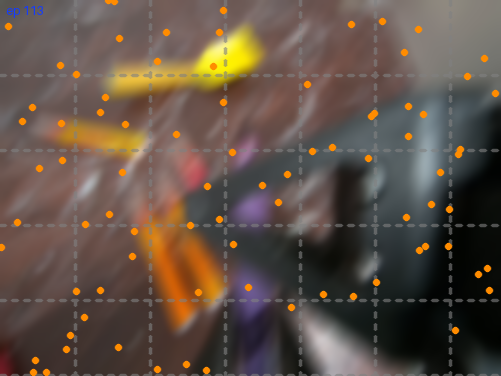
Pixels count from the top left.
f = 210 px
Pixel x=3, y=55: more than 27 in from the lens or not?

no

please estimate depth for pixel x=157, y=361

Depth: 7.3 in.

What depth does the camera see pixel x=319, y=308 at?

Roughly 2.5 in.

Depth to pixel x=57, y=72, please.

11.7 in or so.

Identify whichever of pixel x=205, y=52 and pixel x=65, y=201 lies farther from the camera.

The more distant is pixel x=205, y=52.

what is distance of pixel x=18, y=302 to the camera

7.7 in, roughly.

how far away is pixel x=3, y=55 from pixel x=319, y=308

Looks like 19.1 in.

